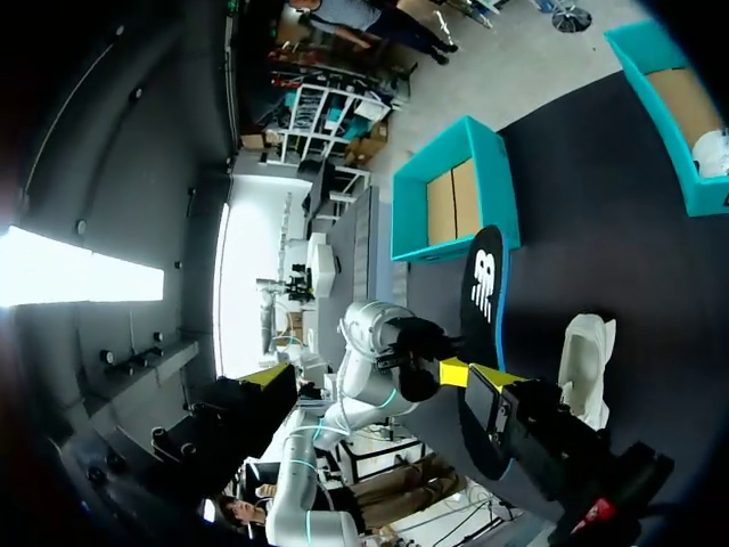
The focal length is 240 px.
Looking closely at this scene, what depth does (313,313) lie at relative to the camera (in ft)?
13.99

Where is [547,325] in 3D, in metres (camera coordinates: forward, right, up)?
(0.396, 0.333, -0.090)

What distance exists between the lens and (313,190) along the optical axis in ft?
13.12

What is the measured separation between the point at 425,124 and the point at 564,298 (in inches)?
99.98

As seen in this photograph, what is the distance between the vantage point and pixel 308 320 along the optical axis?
424.4cm

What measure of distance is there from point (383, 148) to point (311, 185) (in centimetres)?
196.1

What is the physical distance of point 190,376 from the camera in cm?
343.4

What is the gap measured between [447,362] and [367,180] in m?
3.81

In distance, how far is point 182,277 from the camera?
136.23 inches

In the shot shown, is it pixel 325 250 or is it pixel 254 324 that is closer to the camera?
pixel 325 250

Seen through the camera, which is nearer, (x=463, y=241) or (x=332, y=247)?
(x=463, y=241)

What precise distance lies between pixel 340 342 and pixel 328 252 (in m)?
0.80

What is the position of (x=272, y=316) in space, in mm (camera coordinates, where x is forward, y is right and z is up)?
(1505, -751, -243)

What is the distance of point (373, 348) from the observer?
1.220 feet

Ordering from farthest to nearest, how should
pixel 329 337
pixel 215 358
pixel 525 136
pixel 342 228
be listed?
1. pixel 215 358
2. pixel 329 337
3. pixel 342 228
4. pixel 525 136

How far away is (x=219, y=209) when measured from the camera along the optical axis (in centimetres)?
380.6

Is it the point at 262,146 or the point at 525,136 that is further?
the point at 262,146

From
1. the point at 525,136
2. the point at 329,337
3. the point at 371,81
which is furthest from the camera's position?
the point at 371,81

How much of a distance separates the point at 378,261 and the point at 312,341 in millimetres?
3100

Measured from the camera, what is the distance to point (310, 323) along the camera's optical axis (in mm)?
4228

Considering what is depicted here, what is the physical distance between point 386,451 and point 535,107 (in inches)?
111.22

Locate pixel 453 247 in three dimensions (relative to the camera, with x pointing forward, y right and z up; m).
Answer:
(0.519, 0.160, 0.074)

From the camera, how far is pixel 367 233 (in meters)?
1.36
